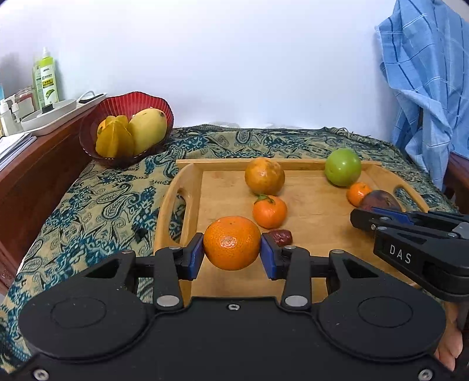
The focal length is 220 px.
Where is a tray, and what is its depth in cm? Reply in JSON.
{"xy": [317, 234], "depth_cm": 24.1}
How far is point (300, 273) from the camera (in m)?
0.08
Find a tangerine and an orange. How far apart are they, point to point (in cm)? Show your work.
Tangerine: pixel (270, 212), depth ~ 23.7 cm
Orange: pixel (232, 242), depth ~ 13.1 cm
Gap across the image ~ 4.1 cm
Depth gap = 23.7 - 13.1 = 10.6 cm
Total distance = sqrt(gap across the image**2 + depth gap**2) = sqrt(4.1**2 + 10.6**2) = 11.4 cm
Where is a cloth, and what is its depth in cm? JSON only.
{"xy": [97, 205], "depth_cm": 29.5}
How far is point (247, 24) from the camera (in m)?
0.49
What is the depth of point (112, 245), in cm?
23.2
